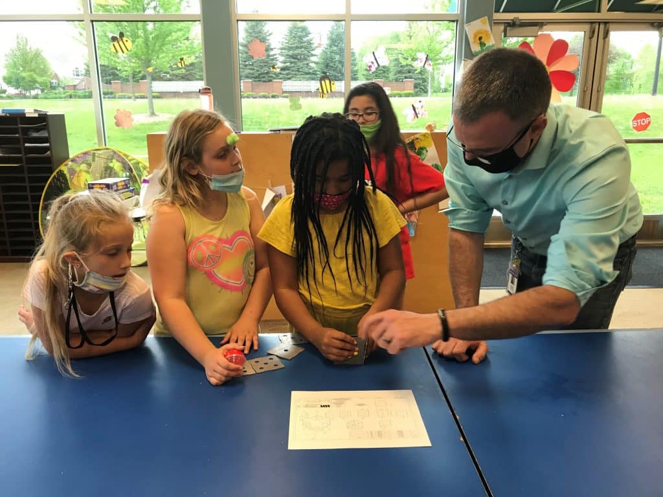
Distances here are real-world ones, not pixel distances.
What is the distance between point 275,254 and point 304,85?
139 inches

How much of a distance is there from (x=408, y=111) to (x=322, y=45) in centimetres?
99

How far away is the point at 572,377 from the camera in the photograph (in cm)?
119

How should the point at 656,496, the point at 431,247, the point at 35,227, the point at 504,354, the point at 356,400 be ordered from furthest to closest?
the point at 35,227
the point at 431,247
the point at 504,354
the point at 356,400
the point at 656,496

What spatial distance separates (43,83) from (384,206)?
441 centimetres

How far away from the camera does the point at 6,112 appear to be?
412 centimetres

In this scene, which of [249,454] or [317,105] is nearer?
[249,454]

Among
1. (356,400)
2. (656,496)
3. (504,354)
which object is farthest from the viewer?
(504,354)

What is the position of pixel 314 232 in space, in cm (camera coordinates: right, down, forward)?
(-5, -5, 145)

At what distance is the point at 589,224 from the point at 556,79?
3745 mm

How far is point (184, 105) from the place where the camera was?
4.61 meters

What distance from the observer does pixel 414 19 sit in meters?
4.52

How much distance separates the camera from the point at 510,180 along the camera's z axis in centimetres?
138

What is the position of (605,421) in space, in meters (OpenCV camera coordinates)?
(0.56, 0.35, 1.03)

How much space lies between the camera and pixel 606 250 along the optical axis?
3.67 ft

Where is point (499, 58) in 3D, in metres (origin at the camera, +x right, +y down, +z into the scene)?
(0.39, -0.44, 1.15)

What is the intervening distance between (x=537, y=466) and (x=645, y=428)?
288 mm

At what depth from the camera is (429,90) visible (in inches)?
184

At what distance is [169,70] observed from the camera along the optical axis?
4531 mm

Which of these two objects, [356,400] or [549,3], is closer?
[356,400]

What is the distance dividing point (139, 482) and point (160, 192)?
938 millimetres

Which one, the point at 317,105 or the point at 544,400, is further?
the point at 317,105

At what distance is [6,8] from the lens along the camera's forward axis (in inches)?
176
